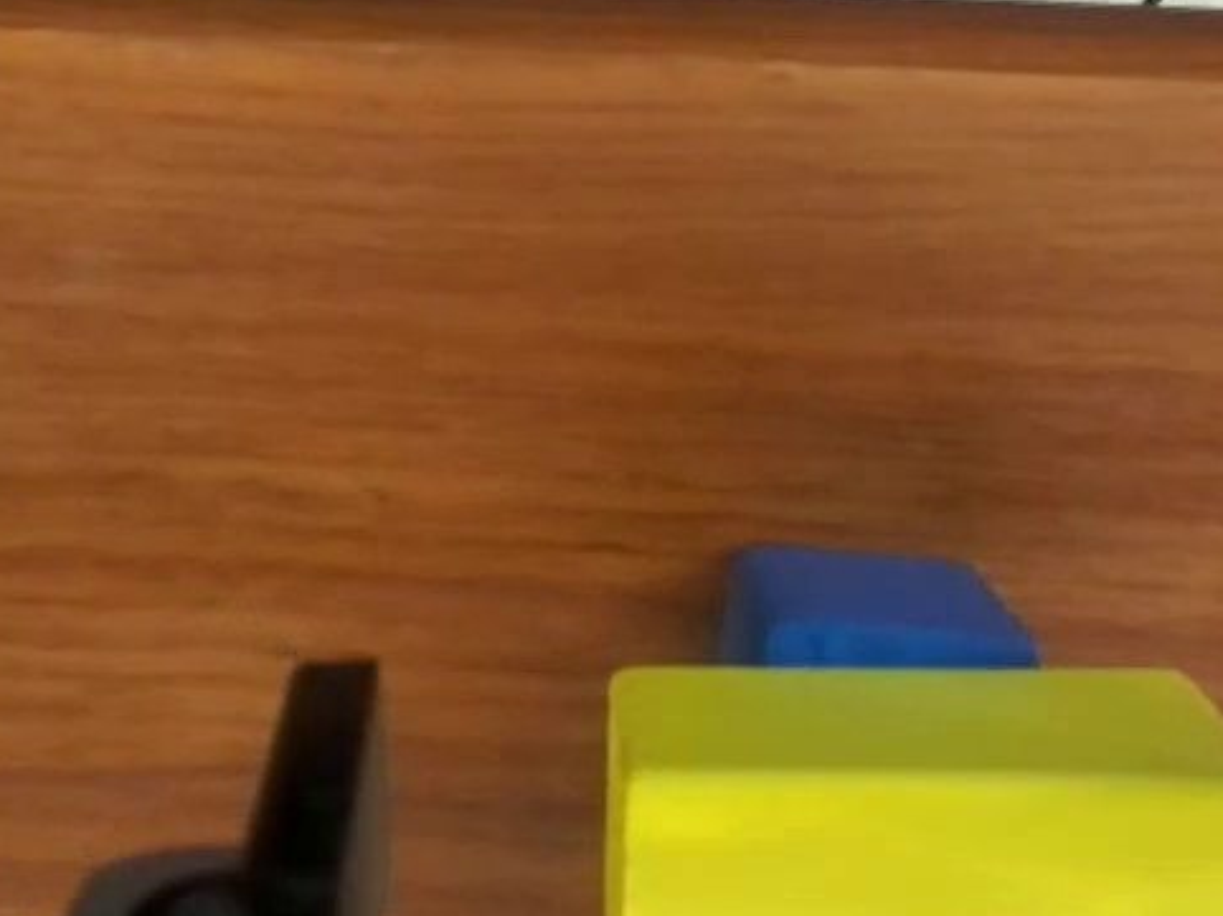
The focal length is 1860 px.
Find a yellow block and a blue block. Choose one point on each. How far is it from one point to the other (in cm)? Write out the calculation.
Yellow block: at (937, 907), depth ≈ 15.6 cm
Blue block: at (874, 610), depth ≈ 20.4 cm
Gap in the image plane ≈ 2.3 cm
Depth gap = 20.4 − 15.6 = 4.8 cm
Total distance = √(gap in the image plane² + depth gap²) = √(2.3² + 4.8²) = 5.3 cm
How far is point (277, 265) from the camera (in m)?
0.217
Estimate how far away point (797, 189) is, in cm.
21.5
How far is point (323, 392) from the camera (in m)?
0.221
